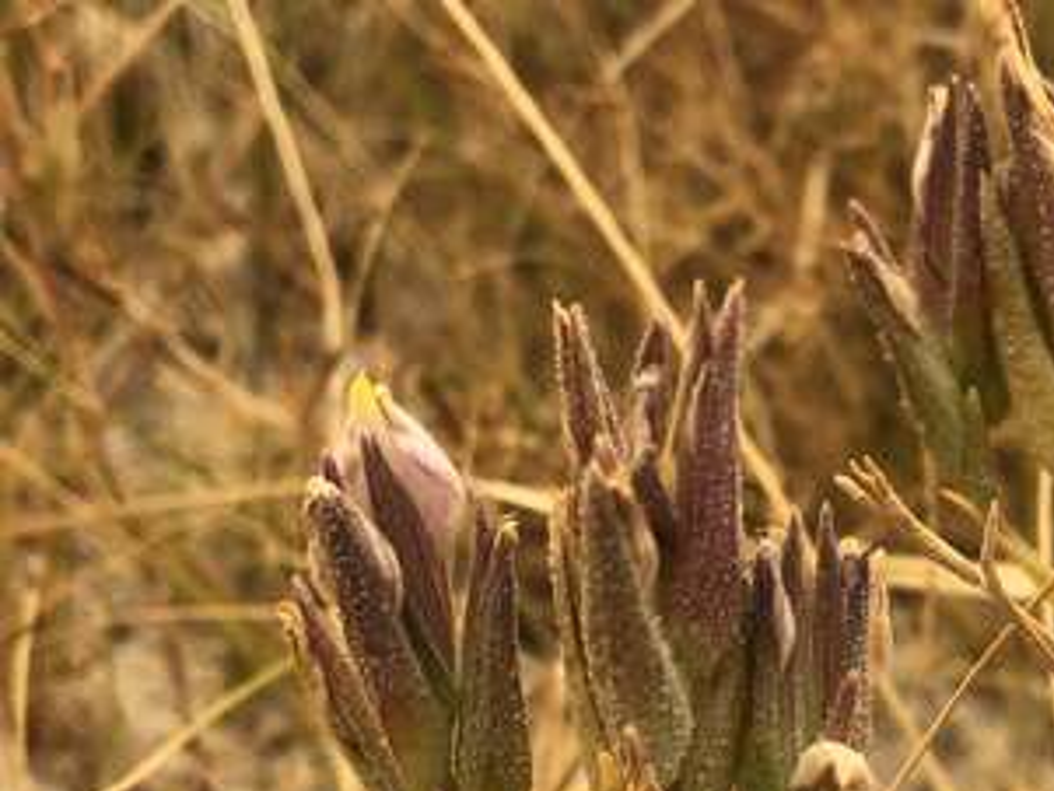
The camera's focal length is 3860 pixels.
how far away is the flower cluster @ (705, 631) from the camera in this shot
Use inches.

It's roughly 7.4 in from the lens.

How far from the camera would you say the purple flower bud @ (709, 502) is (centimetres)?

It's 18.6 cm away.

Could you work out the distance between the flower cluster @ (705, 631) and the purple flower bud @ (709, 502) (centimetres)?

My estimate is 0.6 cm.

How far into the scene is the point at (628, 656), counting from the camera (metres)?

Looks like 0.184 m.

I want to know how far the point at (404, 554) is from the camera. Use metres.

Looks like 0.192 m.

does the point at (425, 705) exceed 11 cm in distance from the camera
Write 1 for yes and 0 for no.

1

